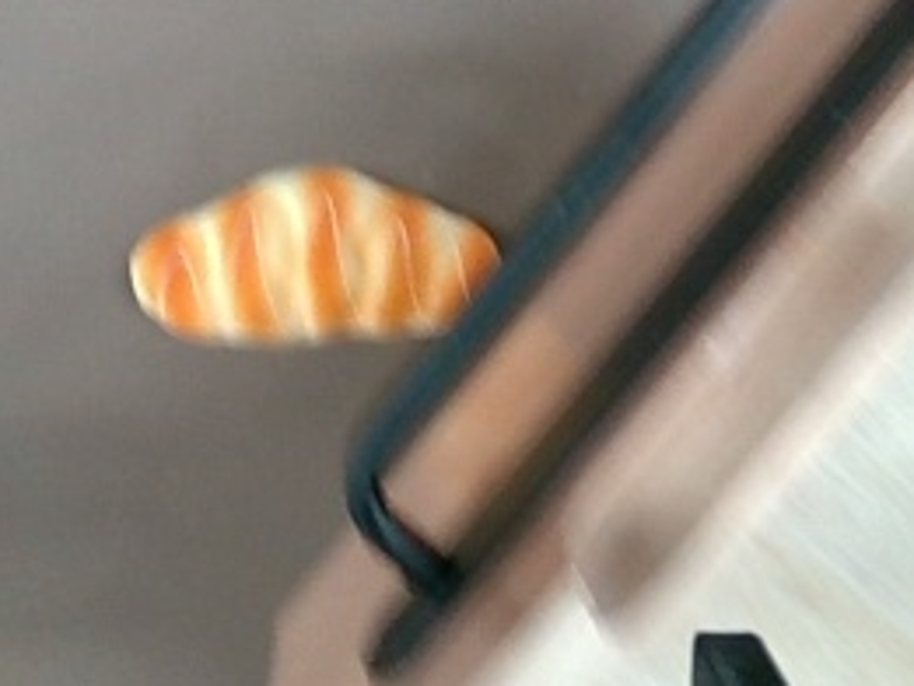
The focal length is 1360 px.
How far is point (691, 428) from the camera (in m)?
0.231
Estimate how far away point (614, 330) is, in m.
0.276
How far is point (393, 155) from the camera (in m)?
0.521
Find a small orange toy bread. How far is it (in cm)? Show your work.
Position in the image: (299, 257)
Edge pixels: (130, 269), (493, 240)
Apparent size = sqrt((493 - 130)**2 + (269 - 240)**2) = 364 px
Actual size ~ 13.5 cm
Depth = focal length * actual size / apparent size = 1360 * 13.5 / 364 = 50.4 cm
